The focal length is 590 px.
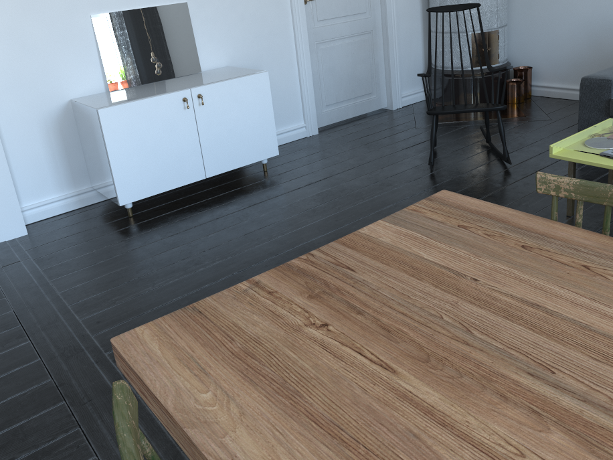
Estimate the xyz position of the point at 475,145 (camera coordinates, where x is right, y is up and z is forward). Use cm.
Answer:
(126, 63, 433)

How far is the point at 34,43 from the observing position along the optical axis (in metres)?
3.59

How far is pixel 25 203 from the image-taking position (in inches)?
151

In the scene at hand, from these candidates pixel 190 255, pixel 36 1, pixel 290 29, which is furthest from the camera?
pixel 290 29

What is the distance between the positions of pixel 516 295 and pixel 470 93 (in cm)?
450

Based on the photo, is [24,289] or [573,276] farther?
[24,289]

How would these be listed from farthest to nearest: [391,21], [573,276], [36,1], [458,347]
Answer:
[391,21] → [36,1] → [573,276] → [458,347]

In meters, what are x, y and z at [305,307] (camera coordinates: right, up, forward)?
(0.00, -0.16, 1.25)

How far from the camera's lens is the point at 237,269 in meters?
2.98

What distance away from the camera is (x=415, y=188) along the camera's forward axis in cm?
369

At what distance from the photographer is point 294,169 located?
430 cm

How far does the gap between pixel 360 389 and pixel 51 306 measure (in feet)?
7.37

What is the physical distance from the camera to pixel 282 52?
468 cm

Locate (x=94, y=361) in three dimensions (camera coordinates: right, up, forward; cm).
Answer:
(-84, -52, 240)

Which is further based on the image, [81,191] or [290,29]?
[290,29]

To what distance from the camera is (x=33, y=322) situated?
273 centimetres

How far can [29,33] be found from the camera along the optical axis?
11.6 ft

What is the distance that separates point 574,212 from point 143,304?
2.25 metres

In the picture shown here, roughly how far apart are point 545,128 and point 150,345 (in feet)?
13.5

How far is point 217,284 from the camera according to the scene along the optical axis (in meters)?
2.86

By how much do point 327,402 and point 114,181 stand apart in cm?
292

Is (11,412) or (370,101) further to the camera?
(370,101)

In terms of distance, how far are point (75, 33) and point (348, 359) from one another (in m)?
3.41
